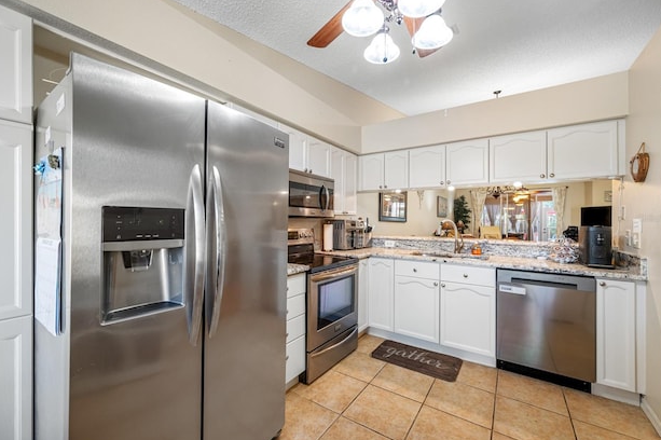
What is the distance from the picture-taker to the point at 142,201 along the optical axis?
40.4 inches

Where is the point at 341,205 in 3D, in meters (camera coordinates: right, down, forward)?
(0.13, -0.17, 3.30)

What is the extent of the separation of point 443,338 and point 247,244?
85.4 inches

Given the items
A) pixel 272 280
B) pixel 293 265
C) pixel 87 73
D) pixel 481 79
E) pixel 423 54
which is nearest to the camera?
pixel 87 73

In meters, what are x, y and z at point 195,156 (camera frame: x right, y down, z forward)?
(-0.56, -0.26, 1.18)

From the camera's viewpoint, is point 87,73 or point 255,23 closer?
point 87,73

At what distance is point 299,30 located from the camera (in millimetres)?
2259

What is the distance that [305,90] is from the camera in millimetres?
2808

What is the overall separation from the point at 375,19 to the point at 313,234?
85.7 inches

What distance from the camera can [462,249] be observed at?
3.15 meters

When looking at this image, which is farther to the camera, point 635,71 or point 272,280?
point 635,71

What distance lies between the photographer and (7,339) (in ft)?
3.63

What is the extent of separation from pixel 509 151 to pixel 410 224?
2104 mm

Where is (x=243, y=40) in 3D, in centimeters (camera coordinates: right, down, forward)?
(-71, -146, 231)

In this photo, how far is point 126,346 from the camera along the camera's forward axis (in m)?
1.00

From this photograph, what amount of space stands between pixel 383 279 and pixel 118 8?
285 cm

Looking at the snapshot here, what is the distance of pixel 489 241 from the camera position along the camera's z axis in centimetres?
307

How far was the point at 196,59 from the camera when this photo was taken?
181 cm

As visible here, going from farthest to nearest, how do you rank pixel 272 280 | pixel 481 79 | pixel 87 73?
pixel 481 79, pixel 272 280, pixel 87 73

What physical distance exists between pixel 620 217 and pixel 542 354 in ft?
4.19

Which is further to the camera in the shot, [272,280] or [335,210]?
[335,210]

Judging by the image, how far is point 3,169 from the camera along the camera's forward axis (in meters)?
1.13

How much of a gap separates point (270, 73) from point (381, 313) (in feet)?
8.27
